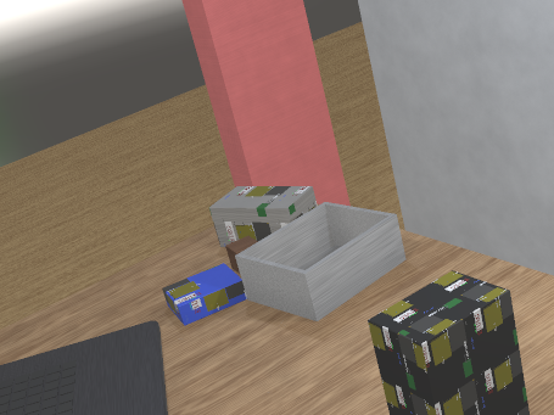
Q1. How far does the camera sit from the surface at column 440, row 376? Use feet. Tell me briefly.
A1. Depth: 2.4 feet.

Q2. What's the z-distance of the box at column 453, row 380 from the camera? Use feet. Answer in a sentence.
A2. It's 2.4 feet away.

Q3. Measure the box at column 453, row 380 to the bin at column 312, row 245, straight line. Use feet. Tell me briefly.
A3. Approximately 1.7 feet.

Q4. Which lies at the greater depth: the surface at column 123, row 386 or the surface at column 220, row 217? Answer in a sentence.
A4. The surface at column 220, row 217 is the farther one.

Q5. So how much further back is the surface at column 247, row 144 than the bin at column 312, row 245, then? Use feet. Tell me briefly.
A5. Just about 4.4 feet.

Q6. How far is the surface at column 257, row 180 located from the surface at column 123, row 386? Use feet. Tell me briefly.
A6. Roughly 5.3 feet.

